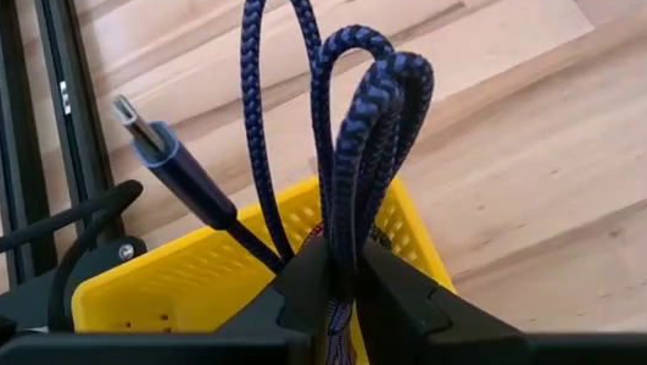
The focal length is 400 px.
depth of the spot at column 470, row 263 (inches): 8.2
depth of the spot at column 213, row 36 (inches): 11.0
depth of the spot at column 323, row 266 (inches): 3.3
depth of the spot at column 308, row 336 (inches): 2.3
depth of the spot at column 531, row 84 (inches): 8.9
